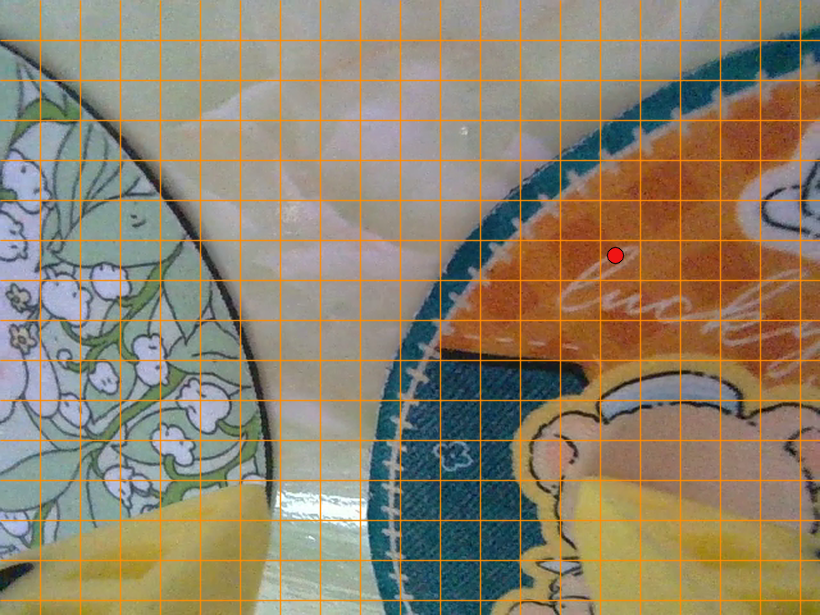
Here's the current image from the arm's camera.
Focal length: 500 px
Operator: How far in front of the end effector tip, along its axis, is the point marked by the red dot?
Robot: 0.8 cm.
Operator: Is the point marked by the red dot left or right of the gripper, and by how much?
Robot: Right: 3.1 cm.
